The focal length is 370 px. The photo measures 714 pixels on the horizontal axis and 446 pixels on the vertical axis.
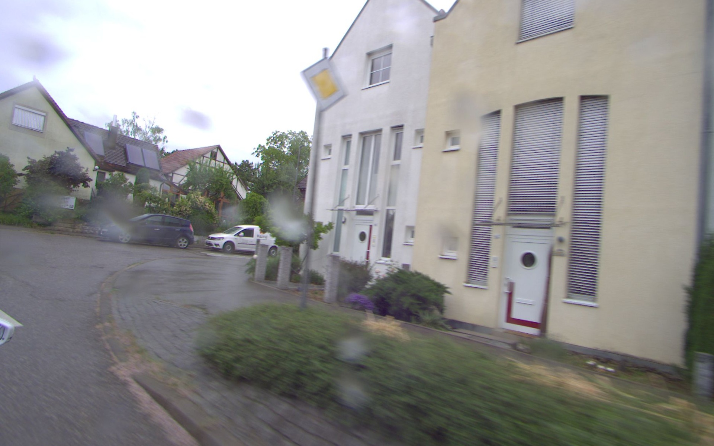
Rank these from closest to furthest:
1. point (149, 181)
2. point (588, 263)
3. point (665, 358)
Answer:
point (665, 358), point (588, 263), point (149, 181)

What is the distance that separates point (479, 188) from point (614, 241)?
2.95 m

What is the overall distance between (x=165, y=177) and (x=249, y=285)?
92.8ft

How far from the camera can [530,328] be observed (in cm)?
781

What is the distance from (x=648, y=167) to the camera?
21.9 feet

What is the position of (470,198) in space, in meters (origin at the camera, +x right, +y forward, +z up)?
(2.69, 8.82, 0.80)

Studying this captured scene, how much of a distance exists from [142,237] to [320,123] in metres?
17.8

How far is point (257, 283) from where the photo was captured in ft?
30.5

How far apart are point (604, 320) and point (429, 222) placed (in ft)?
13.9

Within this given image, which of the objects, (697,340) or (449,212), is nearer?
(697,340)

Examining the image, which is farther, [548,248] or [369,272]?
[369,272]

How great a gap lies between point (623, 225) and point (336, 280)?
552 centimetres

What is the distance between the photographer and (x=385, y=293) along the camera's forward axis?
7592 mm

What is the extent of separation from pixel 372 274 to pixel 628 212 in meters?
5.57

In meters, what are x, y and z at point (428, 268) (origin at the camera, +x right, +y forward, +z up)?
(1.77, 9.36, -0.86)

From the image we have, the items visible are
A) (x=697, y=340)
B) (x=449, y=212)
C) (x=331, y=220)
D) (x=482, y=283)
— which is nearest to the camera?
(x=697, y=340)

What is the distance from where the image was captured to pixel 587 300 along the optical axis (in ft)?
23.7

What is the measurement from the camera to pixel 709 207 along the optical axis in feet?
19.6

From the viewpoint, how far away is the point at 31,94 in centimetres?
2140

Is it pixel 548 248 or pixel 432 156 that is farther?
pixel 432 156

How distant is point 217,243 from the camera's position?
68.7 feet

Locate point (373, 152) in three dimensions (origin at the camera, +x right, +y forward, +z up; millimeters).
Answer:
(491, 12019, 2535)

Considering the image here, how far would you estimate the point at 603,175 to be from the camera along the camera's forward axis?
23.7ft
